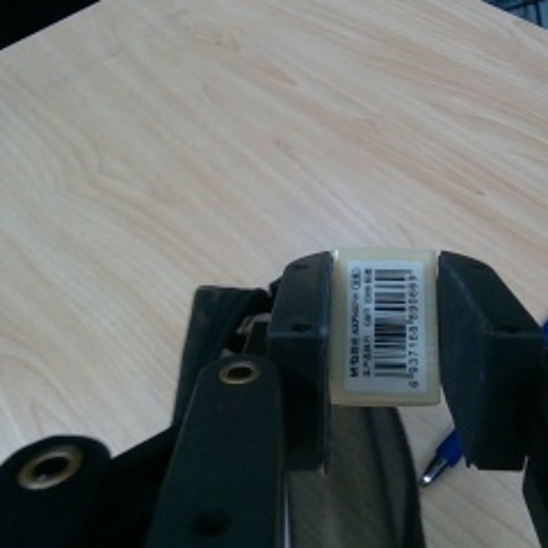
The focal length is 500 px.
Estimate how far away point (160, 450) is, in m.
0.068
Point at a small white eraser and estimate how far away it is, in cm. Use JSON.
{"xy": [384, 348], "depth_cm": 10.2}
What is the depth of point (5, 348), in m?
0.285
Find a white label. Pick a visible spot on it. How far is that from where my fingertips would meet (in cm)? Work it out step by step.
Where the fingertips would meet: pixel (374, 302), depth ≈ 11.2 cm
White label: pixel (387, 281), depth ≈ 11.1 cm
Ahead = object depth - fingertip depth = 11.1 - 11.2 = -0.1 cm
Right of the fingertips ≈ 0.3 cm
Down from the fingertips ≈ -0.5 cm
Distance = √(ahead² + right² + down²) = √((-0.1)² + 0.3² + (-0.5)²) = 0.6 cm
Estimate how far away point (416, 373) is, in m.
0.100
